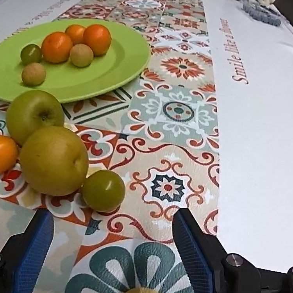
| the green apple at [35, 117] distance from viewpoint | 180 mm. |
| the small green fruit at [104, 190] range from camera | 159 mm. |
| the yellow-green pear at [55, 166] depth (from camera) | 151 mm. |
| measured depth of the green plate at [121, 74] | 253 mm. |
